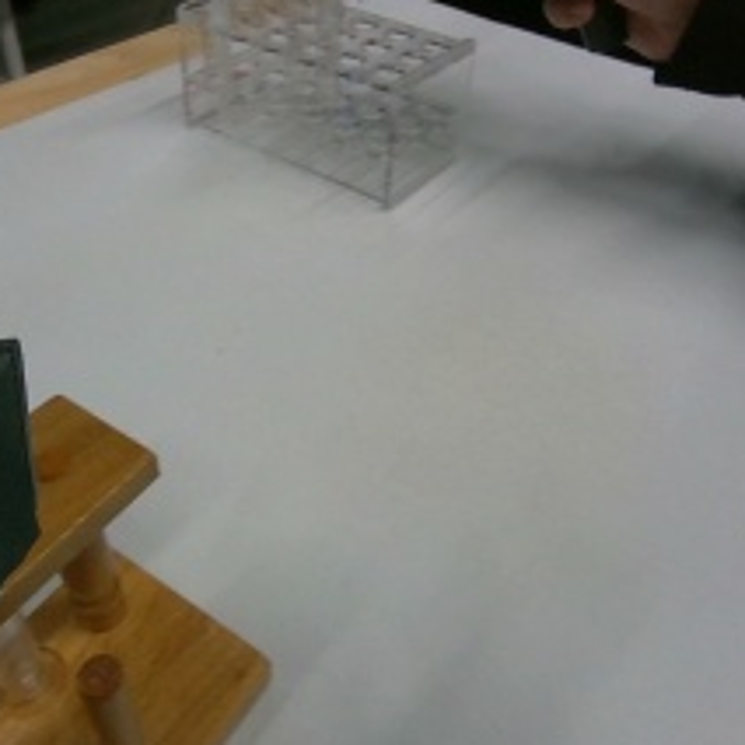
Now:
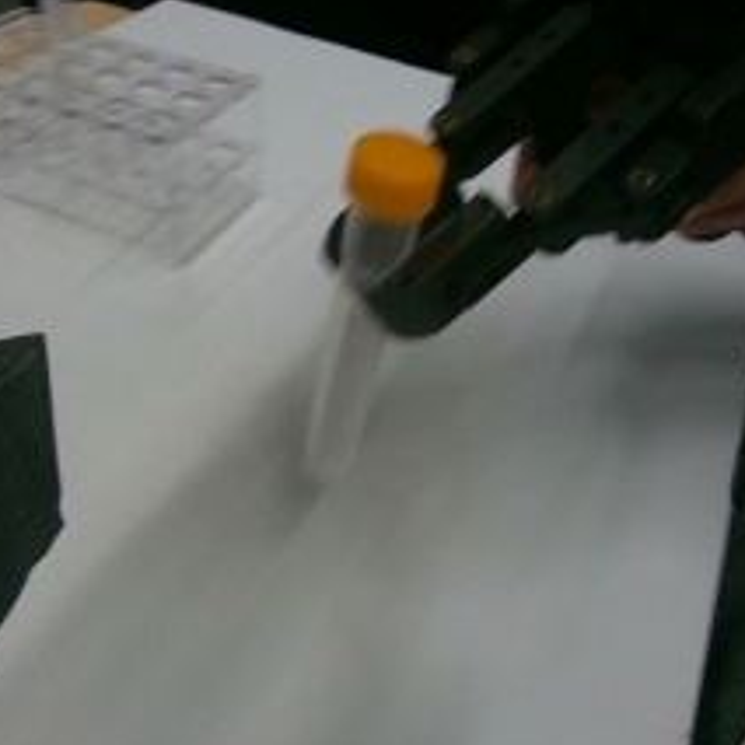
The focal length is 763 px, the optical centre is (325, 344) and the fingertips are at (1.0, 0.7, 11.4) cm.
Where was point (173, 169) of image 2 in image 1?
[390, 120]
